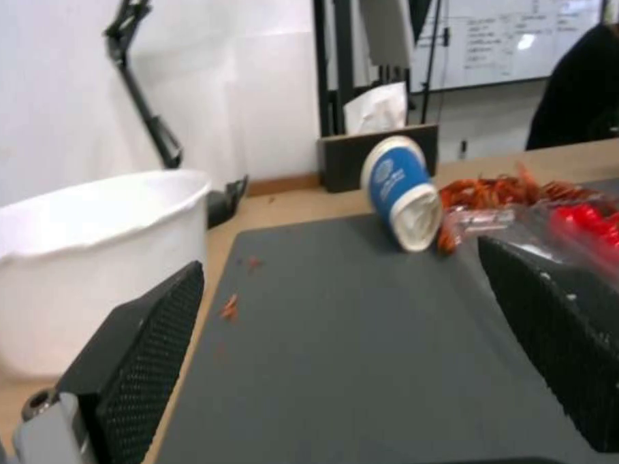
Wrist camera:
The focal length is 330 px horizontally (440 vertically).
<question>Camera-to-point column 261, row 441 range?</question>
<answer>0.207 metres</answer>
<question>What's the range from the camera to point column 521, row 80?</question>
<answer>2.563 metres</answer>
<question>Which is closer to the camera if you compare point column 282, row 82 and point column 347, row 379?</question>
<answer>point column 347, row 379</answer>
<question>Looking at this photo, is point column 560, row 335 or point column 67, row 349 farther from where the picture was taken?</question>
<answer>point column 67, row 349</answer>
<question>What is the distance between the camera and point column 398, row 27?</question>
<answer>1.209 metres</answer>
